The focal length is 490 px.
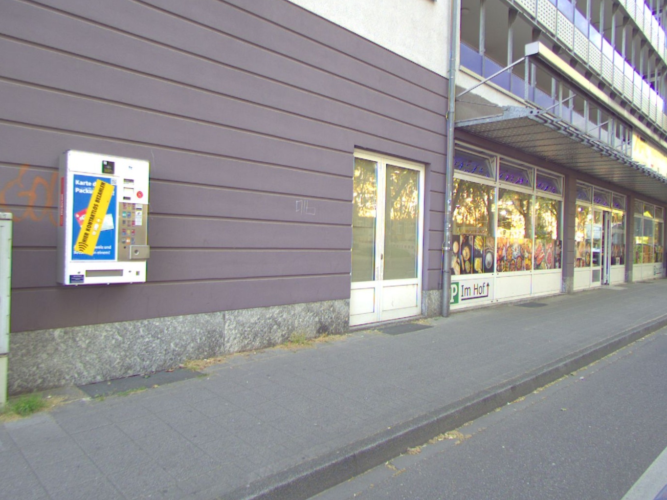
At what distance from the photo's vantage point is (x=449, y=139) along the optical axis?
8291mm

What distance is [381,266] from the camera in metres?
7.29

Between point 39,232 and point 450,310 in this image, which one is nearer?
point 39,232

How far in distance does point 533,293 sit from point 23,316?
10.6 metres

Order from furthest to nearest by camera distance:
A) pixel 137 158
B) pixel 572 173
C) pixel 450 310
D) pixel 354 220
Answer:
pixel 572 173 > pixel 450 310 > pixel 354 220 > pixel 137 158

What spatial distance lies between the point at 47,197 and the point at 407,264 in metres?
5.41

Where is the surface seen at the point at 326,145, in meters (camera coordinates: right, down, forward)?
(-0.10, -1.28, 6.17)

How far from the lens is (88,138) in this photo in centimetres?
394

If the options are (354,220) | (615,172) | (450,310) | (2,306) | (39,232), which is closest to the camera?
(2,306)

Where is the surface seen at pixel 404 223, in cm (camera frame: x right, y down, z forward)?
(111, -41, 778)

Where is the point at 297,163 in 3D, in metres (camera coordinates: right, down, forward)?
(-0.44, -0.99, 5.75)

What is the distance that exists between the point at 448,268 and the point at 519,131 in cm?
283

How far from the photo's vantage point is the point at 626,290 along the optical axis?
14.0m

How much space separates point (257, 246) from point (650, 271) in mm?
19716

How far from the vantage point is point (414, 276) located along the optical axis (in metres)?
7.95

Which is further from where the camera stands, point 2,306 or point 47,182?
point 47,182

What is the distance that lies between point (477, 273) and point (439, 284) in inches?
63.0

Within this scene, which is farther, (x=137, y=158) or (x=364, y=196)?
(x=364, y=196)

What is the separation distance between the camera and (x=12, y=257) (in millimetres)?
3570

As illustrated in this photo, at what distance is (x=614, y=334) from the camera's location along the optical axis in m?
7.71

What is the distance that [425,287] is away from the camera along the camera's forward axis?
8.13 meters

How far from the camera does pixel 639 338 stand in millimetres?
8230

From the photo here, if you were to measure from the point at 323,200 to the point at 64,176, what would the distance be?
314 centimetres
